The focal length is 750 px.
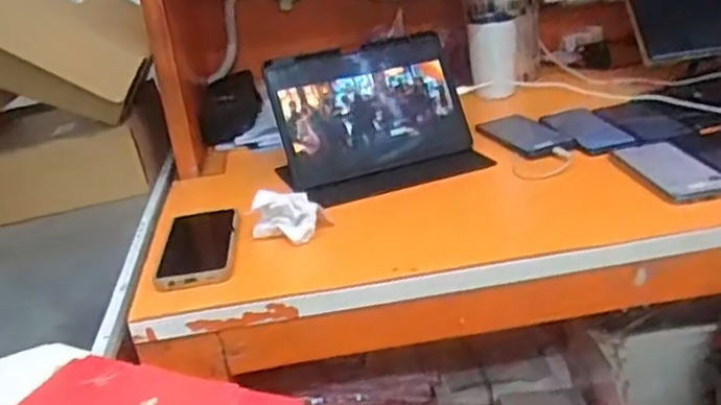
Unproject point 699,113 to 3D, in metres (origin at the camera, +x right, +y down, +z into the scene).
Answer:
(0.470, -0.124, 1.044)

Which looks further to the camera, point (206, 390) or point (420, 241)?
point (420, 241)

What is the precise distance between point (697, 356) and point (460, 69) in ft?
2.24

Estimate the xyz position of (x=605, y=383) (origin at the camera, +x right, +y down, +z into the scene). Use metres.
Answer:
(0.305, 0.225, 0.936)

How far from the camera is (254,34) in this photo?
135.7 cm

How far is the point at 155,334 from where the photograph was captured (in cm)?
71.3

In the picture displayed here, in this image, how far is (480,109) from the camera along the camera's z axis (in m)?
1.23

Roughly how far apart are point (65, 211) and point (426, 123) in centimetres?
52.0

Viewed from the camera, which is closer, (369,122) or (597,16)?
(369,122)

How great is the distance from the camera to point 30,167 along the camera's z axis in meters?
1.03

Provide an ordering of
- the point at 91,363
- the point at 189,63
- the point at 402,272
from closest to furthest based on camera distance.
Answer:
the point at 91,363, the point at 402,272, the point at 189,63

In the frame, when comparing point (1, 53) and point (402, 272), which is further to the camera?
point (1, 53)

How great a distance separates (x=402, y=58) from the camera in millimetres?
1040

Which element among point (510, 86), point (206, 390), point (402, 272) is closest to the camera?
point (206, 390)

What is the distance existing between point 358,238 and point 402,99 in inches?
10.77

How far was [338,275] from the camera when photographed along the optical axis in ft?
2.44

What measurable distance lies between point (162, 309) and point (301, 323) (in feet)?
0.43

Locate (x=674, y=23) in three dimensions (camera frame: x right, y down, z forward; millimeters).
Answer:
(565, -322, 1355)

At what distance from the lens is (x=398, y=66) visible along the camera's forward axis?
40.36 inches

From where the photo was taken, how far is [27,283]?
0.85 meters

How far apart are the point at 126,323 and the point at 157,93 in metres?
0.39

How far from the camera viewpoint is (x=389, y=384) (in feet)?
4.04

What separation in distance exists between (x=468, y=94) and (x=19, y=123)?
28.12 inches
